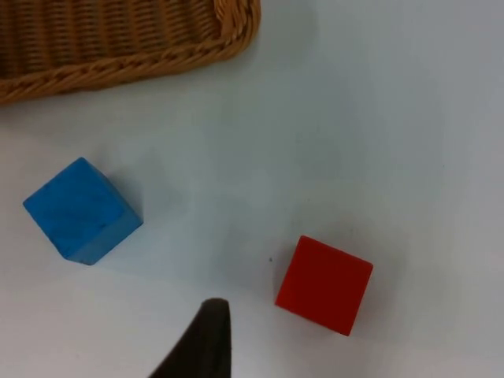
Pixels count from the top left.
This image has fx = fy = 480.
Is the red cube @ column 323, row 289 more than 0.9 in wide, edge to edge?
yes

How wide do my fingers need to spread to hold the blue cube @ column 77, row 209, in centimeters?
5.1 cm

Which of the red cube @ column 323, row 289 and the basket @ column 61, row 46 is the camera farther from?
the basket

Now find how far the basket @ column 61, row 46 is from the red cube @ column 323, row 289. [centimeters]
27.4 cm

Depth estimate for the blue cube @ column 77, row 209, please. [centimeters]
31.3 cm

